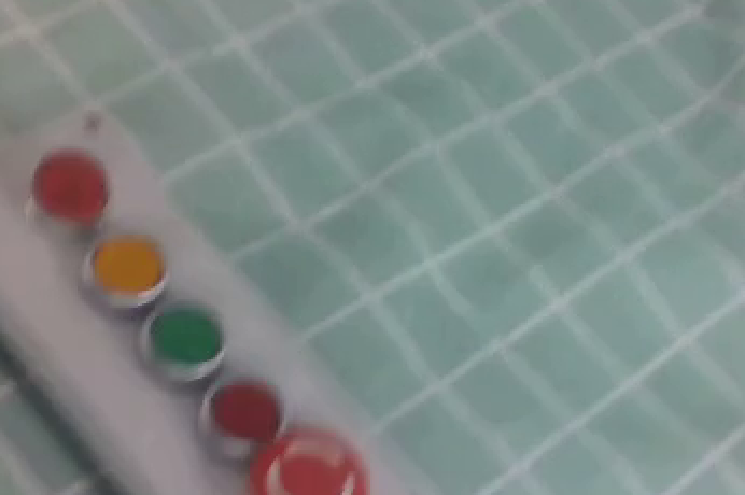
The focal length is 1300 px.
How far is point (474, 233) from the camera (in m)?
0.59
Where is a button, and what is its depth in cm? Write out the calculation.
Location: (306, 481)
Edge pixels: (250, 484), (367, 484)
Apparent size = 367 − 250 = 117 px
Real size ≈ 4.0 cm
Distance = focal length × real size ÷ apparent size = 1300 × 4.0 ÷ 117 = 44.4 cm
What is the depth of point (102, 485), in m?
0.48
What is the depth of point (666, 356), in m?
0.59
